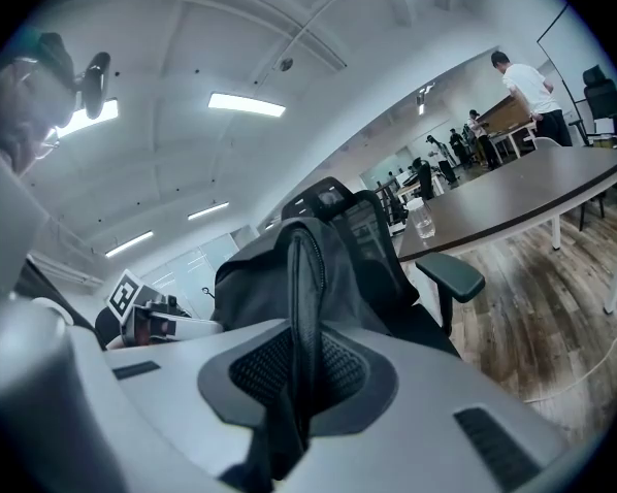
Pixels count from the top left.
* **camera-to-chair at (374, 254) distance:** 65 cm
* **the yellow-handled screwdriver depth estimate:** no yellow-handled screwdriver in view
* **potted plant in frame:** no
